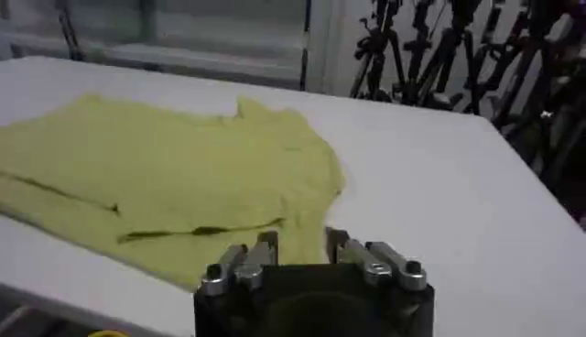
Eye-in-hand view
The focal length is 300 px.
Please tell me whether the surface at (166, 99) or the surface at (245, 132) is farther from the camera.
the surface at (166, 99)

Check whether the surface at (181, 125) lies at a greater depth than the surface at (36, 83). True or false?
false

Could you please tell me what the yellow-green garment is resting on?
The yellow-green garment is lying on the white table.

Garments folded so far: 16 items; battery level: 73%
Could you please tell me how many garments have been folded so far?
16 items

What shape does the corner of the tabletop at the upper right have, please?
Slightly rounded

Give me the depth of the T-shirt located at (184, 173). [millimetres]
387 millimeters

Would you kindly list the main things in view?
A yellow-green piece of clothing, a white table, a dark gripper and some black tripod-like stands are in view.

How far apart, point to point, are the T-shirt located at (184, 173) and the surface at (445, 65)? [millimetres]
1140 millimeters

